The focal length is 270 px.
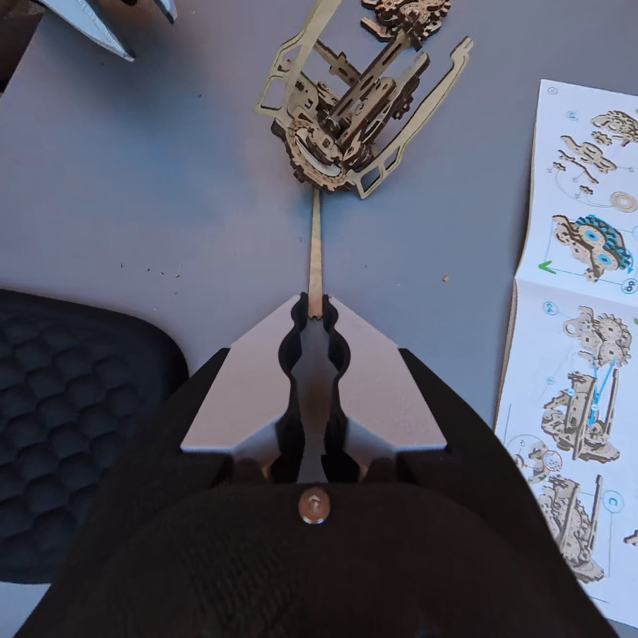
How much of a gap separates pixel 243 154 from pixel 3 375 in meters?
0.181

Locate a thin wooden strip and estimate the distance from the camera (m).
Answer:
[315,248], 0.162 m

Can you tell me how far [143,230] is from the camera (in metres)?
0.170

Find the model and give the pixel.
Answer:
[407,14]

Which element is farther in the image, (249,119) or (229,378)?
(249,119)

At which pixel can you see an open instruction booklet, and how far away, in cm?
(580, 310), 15.0 cm

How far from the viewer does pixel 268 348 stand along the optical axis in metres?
0.095

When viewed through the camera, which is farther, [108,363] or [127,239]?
[127,239]

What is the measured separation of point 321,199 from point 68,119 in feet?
0.624

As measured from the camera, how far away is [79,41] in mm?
203

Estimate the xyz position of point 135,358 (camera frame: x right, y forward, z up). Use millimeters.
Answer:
(-92, 134, -20)

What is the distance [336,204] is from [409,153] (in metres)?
0.062

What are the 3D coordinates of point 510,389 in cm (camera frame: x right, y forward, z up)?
(10.2, 14.3, -3.8)

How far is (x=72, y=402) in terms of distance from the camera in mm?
130

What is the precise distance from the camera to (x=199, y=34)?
20.3cm

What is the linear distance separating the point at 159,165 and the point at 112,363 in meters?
0.133

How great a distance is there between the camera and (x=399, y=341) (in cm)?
15.2

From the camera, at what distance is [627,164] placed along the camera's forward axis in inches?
6.67

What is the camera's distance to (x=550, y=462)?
0.137 m

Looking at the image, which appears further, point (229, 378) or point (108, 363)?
point (108, 363)
